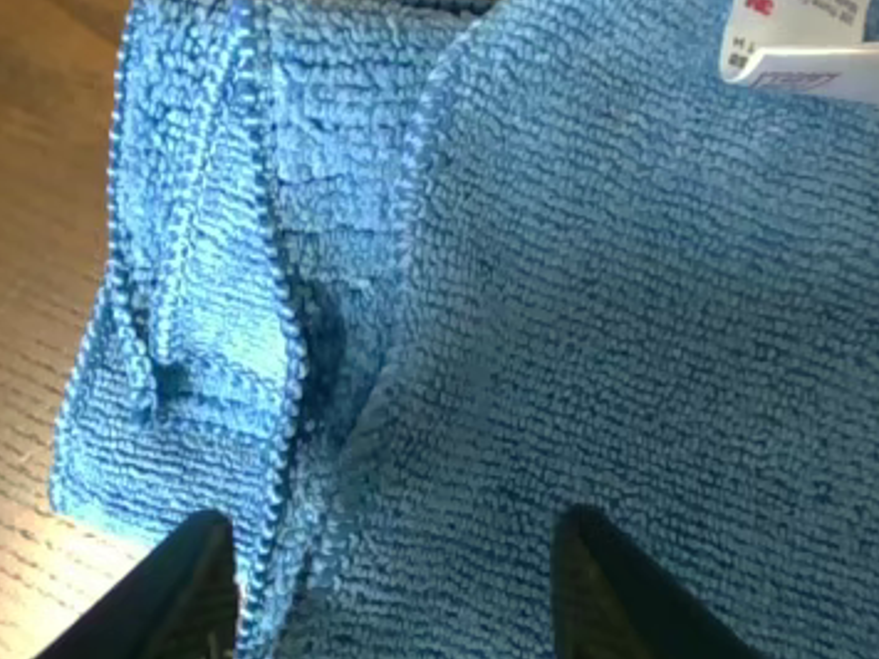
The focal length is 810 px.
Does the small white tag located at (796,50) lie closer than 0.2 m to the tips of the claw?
yep
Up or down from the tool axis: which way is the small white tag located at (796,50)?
up
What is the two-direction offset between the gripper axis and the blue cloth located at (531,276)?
0.020 m right, 0.025 m up
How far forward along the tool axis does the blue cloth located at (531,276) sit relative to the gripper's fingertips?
0.029 m
